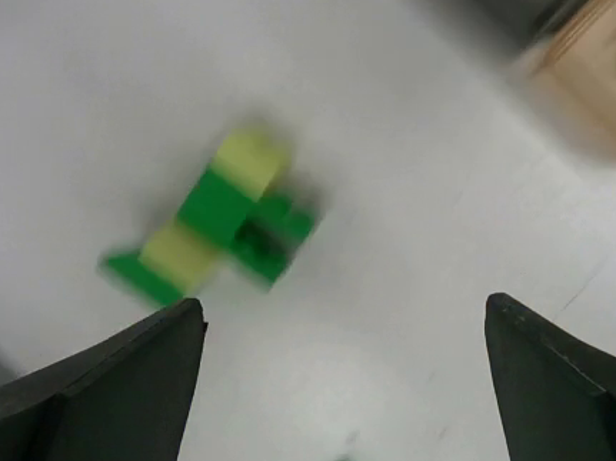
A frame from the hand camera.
If you counted objects on each side of the photo's vertical midline, which side's count, right or left, would leave out the pale yellow-green brick at x=177, y=253?
Answer:
right
In standard image coordinates, is the x value of the pale yellow-green brick at x=177, y=253 less than half the image width?
Answer:
yes
